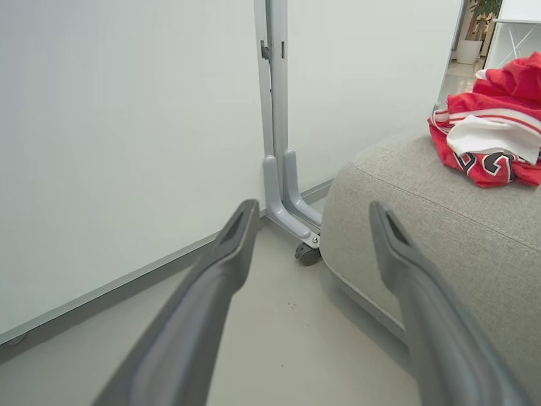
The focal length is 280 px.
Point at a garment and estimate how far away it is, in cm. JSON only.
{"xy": [520, 122], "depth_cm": 32.8}
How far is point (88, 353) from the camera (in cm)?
49.7
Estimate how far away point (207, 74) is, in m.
0.53
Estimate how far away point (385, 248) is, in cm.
8.8
